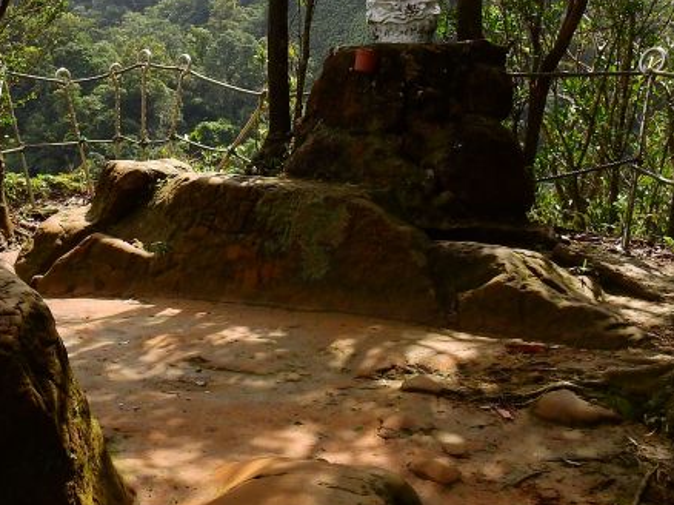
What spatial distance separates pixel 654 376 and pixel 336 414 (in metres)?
1.27

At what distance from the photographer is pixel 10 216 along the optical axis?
835 centimetres

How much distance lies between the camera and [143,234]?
19.6 feet

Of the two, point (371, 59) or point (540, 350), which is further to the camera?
point (371, 59)

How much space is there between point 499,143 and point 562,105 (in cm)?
763

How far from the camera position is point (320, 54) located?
31469 mm

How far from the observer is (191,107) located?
30.6 m

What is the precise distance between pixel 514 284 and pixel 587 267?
2.97 feet

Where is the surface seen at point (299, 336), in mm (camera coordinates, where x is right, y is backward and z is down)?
(-220, -4786, 447)

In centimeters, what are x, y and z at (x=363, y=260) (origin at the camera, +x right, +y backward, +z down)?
(15, -536, 4)

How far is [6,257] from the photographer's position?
7082mm

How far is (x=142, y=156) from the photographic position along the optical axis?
1023 centimetres

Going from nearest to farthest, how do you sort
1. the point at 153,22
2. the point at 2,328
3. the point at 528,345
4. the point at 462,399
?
1. the point at 2,328
2. the point at 462,399
3. the point at 528,345
4. the point at 153,22

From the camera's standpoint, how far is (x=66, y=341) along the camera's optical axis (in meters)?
4.53

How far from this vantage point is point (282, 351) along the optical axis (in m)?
4.51

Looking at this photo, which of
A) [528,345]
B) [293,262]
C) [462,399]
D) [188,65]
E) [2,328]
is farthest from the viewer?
[188,65]

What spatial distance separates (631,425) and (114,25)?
1402 inches

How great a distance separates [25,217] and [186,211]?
148 inches

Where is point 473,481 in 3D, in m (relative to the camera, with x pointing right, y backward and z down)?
(0.46, -3.14, 0.78)

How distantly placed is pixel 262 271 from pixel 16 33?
1096 cm

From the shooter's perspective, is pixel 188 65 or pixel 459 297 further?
pixel 188 65

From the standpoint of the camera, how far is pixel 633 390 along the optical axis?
143 inches

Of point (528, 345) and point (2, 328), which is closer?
point (2, 328)
